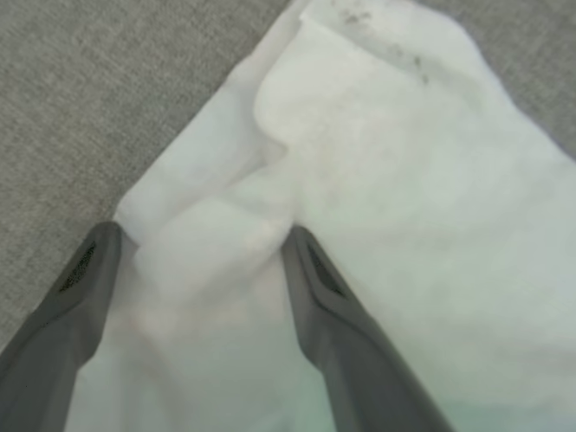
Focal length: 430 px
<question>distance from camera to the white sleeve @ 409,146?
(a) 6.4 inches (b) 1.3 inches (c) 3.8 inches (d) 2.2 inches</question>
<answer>c</answer>
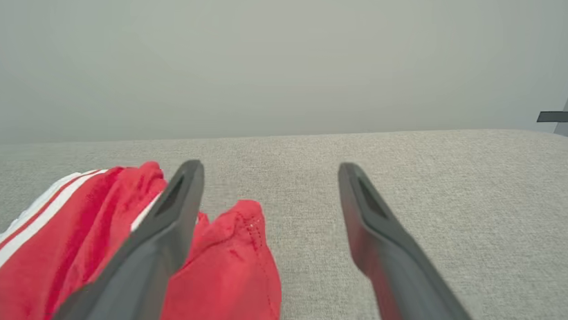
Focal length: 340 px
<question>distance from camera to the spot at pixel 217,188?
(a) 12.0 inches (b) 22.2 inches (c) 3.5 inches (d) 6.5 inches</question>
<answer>a</answer>
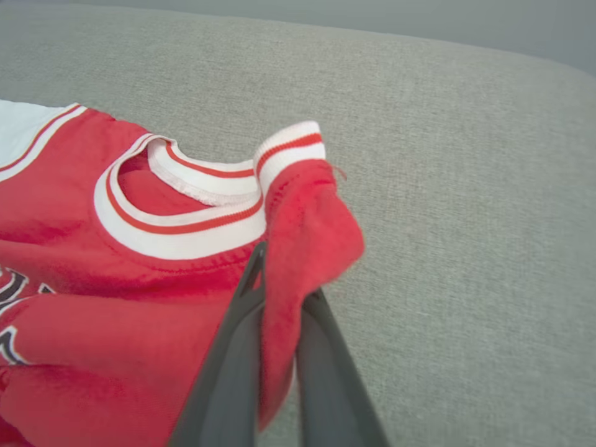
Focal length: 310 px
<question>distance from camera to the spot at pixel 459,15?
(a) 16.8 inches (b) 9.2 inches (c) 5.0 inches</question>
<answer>a</answer>
